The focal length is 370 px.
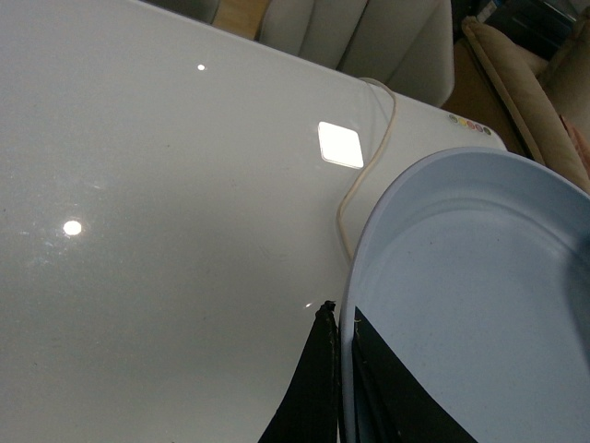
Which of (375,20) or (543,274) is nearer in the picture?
(543,274)

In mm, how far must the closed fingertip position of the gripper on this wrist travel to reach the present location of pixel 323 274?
346

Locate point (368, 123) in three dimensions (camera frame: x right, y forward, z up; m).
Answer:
(0.129, 0.649, 0.183)

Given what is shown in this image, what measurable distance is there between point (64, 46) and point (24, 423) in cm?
41.8

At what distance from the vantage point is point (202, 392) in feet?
1.060

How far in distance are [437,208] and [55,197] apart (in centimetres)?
35.3

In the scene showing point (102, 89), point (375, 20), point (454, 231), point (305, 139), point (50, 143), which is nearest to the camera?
point (454, 231)

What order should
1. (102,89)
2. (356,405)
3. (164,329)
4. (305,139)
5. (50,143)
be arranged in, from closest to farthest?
(356,405) → (164,329) → (50,143) → (102,89) → (305,139)

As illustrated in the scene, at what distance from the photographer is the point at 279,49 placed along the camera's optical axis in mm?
709

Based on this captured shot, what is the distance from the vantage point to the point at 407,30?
0.798 m

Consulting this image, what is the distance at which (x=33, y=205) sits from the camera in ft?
1.111

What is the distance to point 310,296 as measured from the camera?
422mm

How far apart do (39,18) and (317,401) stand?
0.581 meters

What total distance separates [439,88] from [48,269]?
0.813m

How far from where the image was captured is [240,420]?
32.6cm

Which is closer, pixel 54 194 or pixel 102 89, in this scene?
pixel 54 194

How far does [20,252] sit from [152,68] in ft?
0.986

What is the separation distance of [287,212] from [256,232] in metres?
0.055

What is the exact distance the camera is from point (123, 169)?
0.399m

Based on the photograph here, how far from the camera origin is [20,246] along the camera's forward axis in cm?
31.6

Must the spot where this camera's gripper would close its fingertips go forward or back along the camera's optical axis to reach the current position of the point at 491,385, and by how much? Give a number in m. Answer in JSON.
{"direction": "forward", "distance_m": 0.024}

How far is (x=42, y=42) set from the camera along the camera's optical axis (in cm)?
43.9

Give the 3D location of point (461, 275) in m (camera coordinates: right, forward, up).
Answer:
(0.065, 0.144, -0.019)

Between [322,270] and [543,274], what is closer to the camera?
[543,274]

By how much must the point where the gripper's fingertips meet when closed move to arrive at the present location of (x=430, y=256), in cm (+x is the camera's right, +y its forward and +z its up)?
(4.3, 3.9, 1.0)

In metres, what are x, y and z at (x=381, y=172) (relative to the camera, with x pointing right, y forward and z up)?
(0.139, 0.594, 0.088)

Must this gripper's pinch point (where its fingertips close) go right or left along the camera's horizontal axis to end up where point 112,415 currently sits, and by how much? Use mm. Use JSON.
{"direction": "left", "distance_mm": 153}
